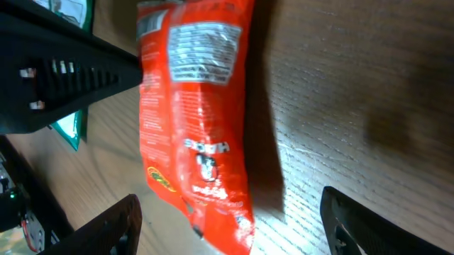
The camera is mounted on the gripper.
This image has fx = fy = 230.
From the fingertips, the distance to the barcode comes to 12.0 cm.
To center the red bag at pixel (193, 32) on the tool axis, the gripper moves 1.7 cm to the left and 6.6 cm up.
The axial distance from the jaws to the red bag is 5.7 cm.
